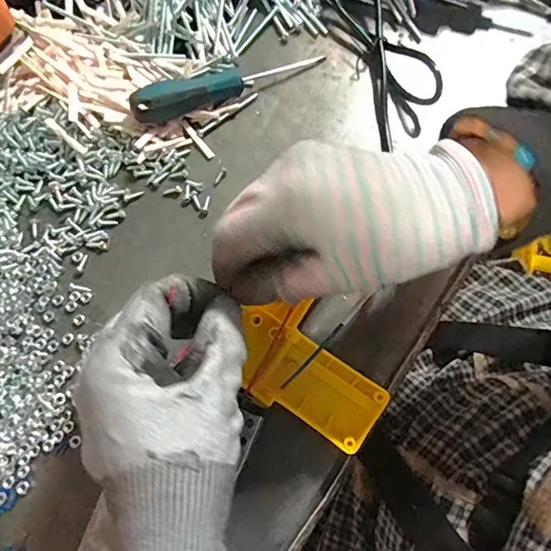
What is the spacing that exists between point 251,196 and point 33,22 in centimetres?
26.5

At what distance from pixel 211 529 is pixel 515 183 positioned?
0.630 ft

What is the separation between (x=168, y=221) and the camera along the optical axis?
342 millimetres

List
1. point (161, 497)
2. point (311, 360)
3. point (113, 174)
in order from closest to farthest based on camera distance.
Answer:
point (161, 497) → point (311, 360) → point (113, 174)

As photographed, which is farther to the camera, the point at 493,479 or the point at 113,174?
the point at 113,174

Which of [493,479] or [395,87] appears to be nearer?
[493,479]

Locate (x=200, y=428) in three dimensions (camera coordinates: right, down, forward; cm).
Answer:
(-3.1, 6.3, 19.5)

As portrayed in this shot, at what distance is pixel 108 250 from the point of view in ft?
1.093

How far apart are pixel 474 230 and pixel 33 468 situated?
288mm

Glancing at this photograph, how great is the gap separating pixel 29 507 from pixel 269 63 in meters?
0.357

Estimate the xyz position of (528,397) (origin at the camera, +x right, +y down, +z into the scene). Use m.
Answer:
(0.185, 0.089, 0.347)

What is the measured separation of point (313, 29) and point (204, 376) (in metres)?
0.316

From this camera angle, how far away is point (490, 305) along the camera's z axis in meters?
0.484

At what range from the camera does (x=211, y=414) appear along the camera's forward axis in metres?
0.198

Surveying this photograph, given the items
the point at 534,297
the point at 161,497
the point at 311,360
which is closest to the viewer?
the point at 161,497

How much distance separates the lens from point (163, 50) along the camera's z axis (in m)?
0.368

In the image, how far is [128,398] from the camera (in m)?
0.190

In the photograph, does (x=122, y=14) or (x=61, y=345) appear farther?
(x=122, y=14)

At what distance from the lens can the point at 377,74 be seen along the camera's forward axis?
0.377 meters

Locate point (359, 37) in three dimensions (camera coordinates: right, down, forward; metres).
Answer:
(0.069, -0.196, 0.392)

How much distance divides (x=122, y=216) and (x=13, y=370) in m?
0.124

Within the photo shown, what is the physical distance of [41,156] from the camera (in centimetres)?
34.5

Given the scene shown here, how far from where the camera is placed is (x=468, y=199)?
0.673ft
